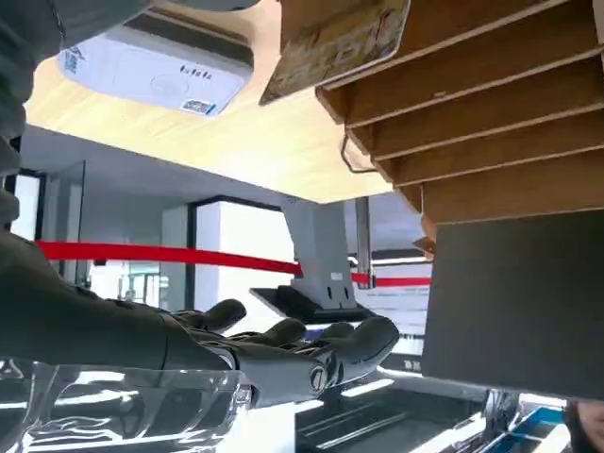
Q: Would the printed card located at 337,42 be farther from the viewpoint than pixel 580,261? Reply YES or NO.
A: NO.
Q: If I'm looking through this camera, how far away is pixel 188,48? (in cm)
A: I'd say 26.6 centimeters.
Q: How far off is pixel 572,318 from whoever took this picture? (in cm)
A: About 24.1 centimeters from the camera.
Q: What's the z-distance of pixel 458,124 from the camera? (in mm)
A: I'd say 188 millimeters.
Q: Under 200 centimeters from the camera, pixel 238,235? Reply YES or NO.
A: NO.
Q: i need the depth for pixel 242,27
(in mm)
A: 278 millimeters, roughly.
